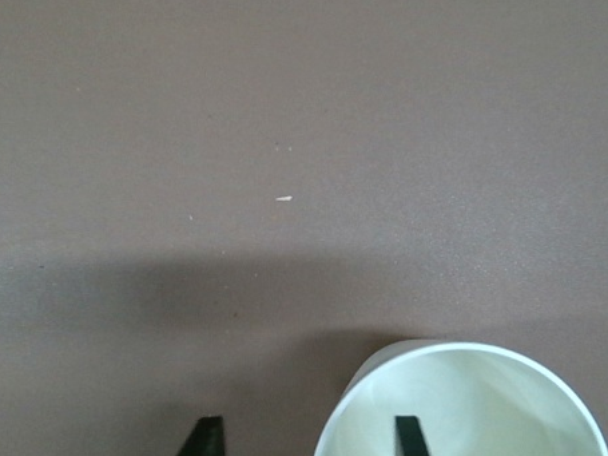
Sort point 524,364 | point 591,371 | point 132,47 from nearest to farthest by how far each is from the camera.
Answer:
1. point 524,364
2. point 591,371
3. point 132,47

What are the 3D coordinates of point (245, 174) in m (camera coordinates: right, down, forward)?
(-0.024, -0.022, 0.214)

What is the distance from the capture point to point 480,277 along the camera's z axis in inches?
8.02

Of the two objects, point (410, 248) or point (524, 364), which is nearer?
point (524, 364)

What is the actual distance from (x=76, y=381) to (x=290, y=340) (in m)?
0.09

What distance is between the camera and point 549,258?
202 mm

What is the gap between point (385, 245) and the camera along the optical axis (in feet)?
0.68

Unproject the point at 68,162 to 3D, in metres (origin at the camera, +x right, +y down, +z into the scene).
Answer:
(-0.097, -0.027, 0.220)

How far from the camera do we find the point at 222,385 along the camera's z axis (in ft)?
0.68

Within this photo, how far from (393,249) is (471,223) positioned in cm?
3.3

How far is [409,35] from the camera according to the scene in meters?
0.21

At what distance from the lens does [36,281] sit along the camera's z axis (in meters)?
0.22

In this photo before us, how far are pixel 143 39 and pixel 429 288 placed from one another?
157 mm

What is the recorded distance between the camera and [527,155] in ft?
0.68

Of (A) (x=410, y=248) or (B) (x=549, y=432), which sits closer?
(B) (x=549, y=432)

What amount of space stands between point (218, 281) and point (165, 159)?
5.5 cm

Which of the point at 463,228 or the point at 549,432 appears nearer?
the point at 549,432

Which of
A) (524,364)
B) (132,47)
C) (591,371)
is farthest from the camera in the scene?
(132,47)

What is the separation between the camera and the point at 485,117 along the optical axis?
0.21 metres

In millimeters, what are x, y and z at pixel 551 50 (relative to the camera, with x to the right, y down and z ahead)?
(102, -74, 210)

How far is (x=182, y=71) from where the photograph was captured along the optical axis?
8.67 inches

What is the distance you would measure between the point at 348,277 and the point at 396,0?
0.12 m

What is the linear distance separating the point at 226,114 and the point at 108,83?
51 millimetres
